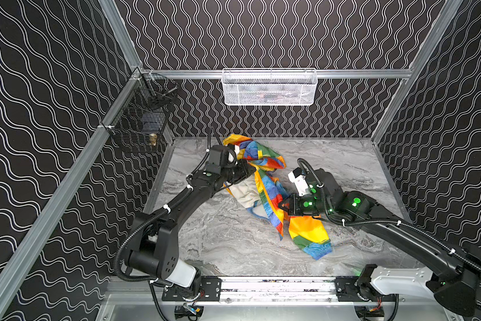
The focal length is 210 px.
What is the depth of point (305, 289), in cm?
76.8
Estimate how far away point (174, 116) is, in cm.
114.9
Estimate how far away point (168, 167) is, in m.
1.101
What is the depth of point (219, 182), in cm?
65.1
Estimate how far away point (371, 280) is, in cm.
63.2
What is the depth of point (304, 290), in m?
0.769
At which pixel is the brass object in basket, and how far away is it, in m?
(153, 136), 0.824 m
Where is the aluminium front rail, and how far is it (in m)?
(252, 292), 0.762 m
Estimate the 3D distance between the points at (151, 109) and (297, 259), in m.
0.864
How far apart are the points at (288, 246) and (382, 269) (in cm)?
33.8
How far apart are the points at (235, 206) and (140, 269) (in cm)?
53.4
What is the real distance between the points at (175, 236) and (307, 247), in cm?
54.4
